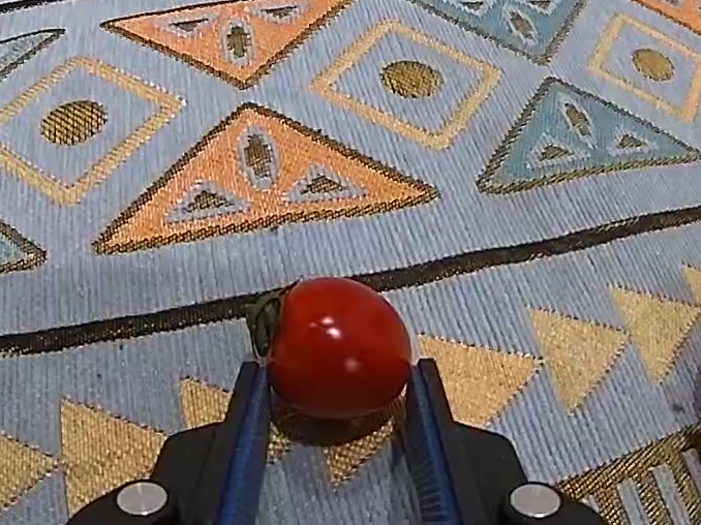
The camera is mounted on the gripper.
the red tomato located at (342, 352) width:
26 millimetres
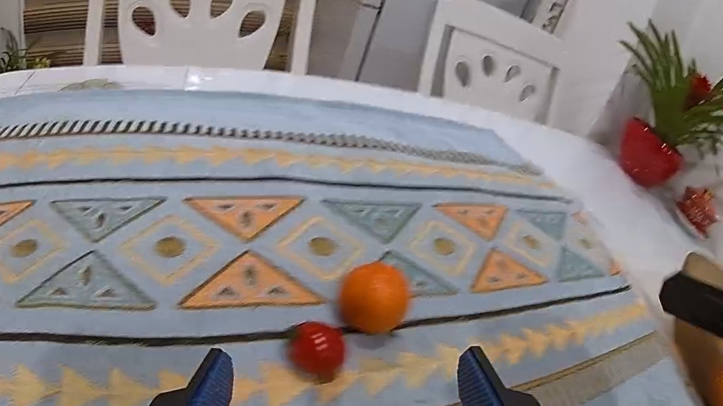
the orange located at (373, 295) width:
38 millimetres
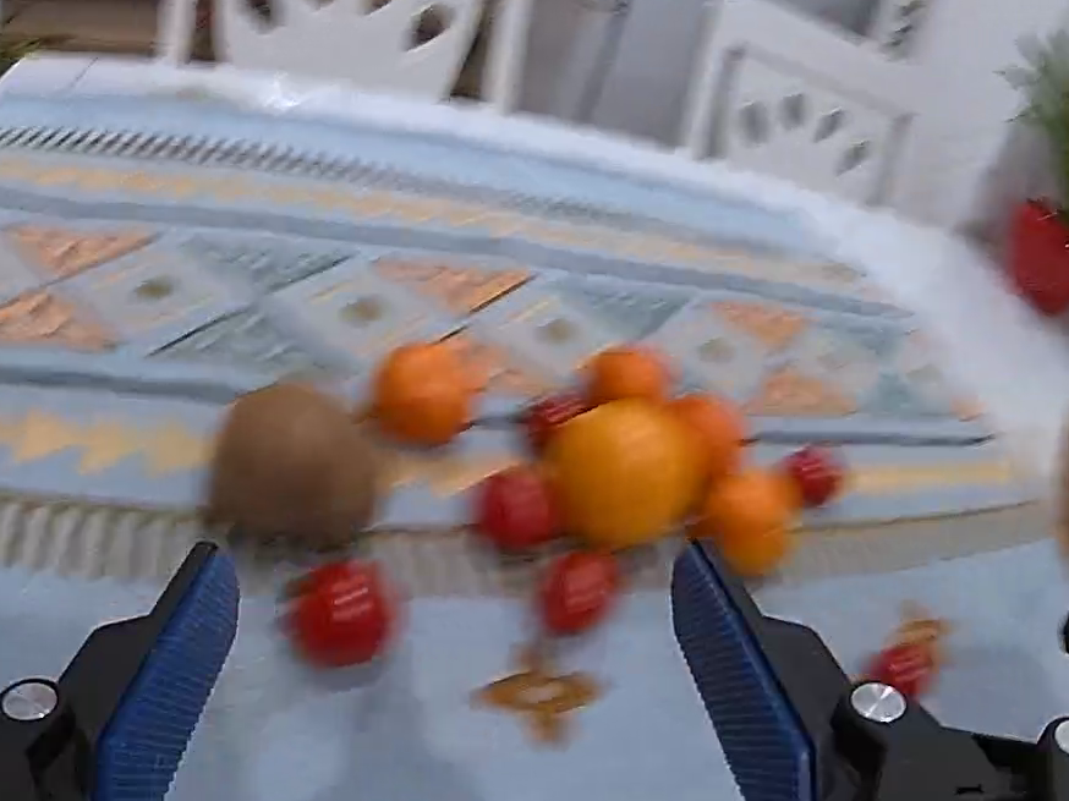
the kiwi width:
55 millimetres
